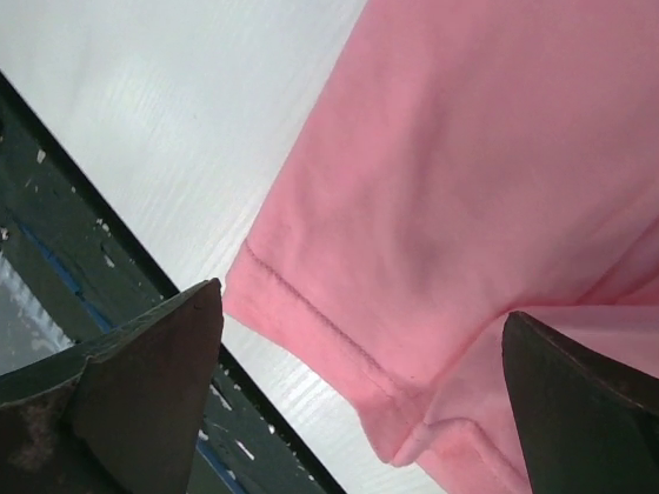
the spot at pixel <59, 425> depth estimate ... 8 cm.
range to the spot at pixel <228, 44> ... 20 cm.
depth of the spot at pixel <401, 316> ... 19 cm.
